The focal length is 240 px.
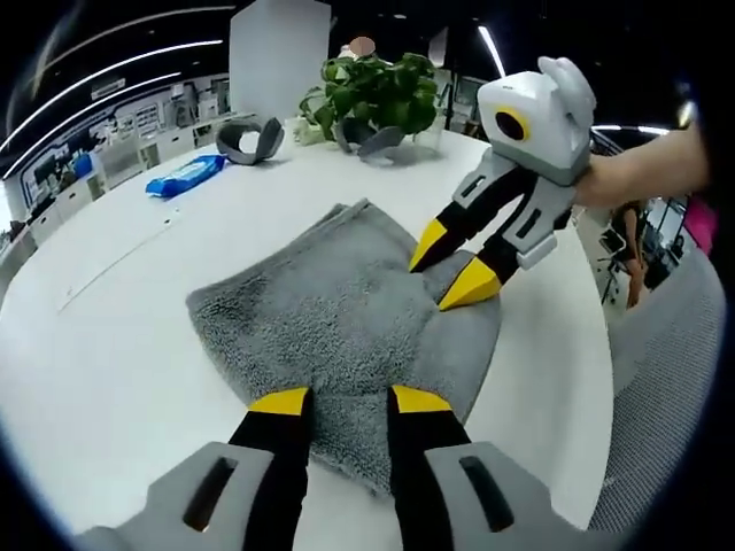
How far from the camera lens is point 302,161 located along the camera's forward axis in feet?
1.541

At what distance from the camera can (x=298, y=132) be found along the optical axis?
1.818 feet

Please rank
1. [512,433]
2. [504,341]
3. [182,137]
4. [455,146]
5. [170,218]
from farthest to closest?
[182,137], [455,146], [170,218], [504,341], [512,433]

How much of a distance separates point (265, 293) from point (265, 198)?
230mm

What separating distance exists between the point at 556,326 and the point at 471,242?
0.469ft

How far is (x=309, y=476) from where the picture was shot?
0.093 m

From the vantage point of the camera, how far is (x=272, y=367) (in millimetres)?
118

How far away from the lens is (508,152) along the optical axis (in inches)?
5.47

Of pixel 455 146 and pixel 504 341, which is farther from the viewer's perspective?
pixel 455 146

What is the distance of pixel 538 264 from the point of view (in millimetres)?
255

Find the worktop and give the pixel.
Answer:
[92,333]

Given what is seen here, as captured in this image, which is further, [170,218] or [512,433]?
[170,218]

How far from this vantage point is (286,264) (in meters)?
0.165

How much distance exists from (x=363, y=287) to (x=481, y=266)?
8.2cm

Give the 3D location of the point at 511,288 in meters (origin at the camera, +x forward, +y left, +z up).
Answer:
(0.214, -0.158, -0.010)

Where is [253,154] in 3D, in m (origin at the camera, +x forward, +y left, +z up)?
(0.432, 0.223, 0.264)

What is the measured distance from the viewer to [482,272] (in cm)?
14.6

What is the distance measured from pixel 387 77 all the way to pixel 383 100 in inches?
2.42

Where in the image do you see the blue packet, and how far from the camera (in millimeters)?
(184, 176), 355 millimeters
